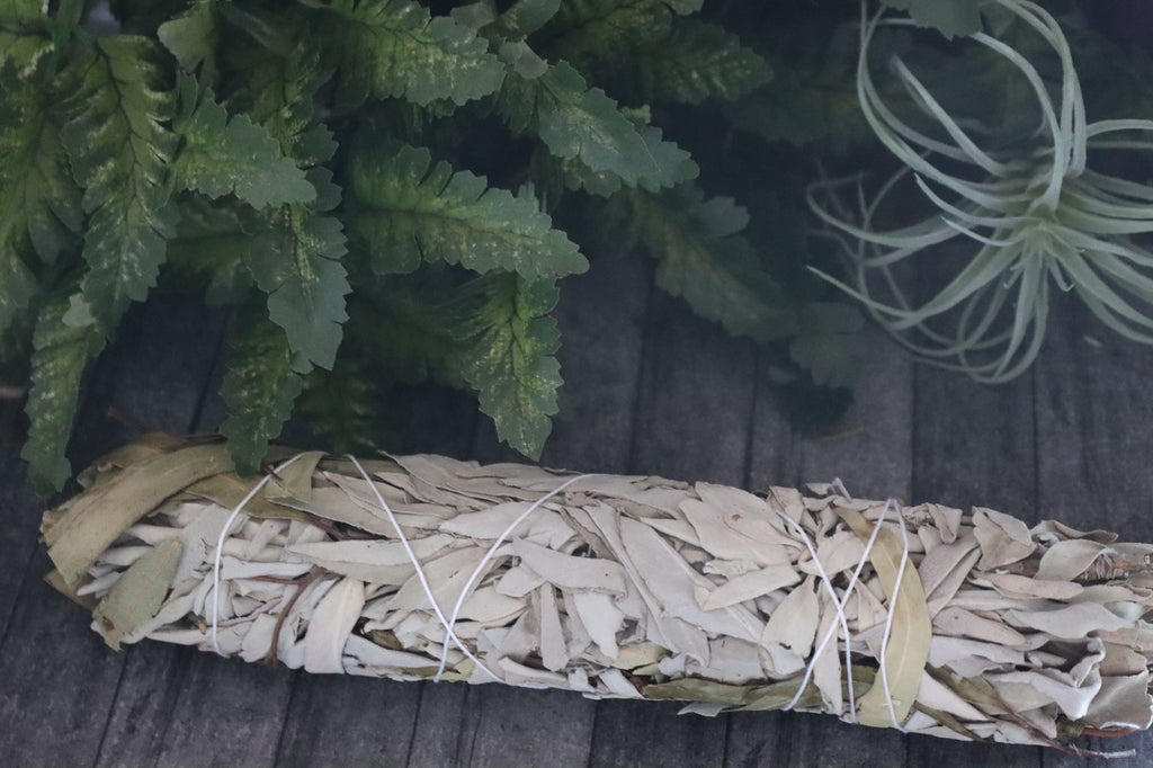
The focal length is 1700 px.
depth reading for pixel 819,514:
0.409 m
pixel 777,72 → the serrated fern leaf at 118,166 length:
0.178 m
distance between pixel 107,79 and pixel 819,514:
0.195 m
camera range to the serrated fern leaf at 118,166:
0.387 m
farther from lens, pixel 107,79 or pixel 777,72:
Pixel 777,72
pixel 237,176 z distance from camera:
0.373 m
